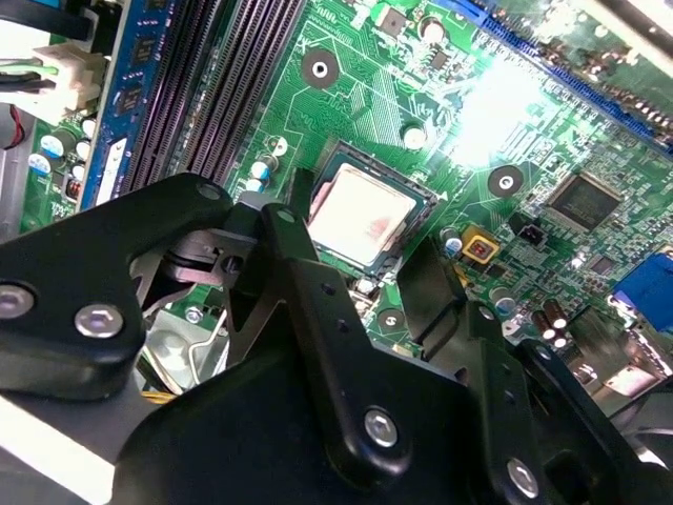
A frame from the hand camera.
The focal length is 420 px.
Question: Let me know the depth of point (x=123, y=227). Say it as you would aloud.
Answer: Three inches.

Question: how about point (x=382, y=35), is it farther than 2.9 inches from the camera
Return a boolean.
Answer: True

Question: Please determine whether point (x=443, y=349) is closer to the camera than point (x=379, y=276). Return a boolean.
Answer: True

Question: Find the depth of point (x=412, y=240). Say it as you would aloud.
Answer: Six inches.

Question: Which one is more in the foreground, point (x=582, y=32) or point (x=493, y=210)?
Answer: Point (x=582, y=32).

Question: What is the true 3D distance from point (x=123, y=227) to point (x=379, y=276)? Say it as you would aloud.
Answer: Four inches.

